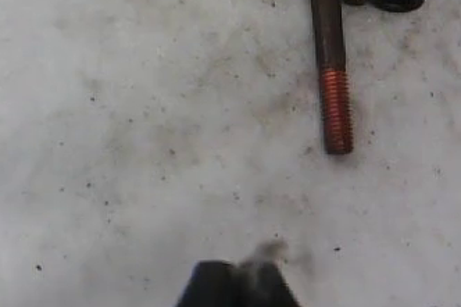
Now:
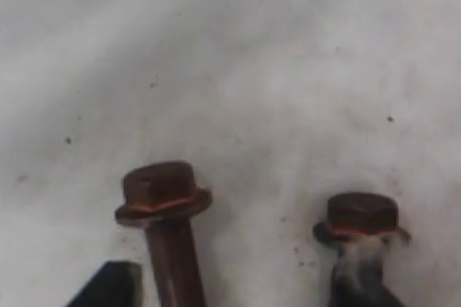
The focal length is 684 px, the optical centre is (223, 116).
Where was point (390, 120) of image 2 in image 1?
out of view
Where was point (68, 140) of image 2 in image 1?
out of view
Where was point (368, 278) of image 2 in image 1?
on the gripper
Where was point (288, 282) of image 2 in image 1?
out of view
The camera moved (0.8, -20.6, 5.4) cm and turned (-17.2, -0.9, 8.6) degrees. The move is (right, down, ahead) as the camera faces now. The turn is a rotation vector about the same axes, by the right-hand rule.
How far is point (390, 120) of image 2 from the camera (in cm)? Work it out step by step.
Match in image 1: out of view, so can't triangulate
Depth by eye ≈ 16.0 cm
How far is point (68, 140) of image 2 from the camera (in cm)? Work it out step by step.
Match in image 1: out of view, so can't triangulate
Depth by eye ≈ 14.9 cm
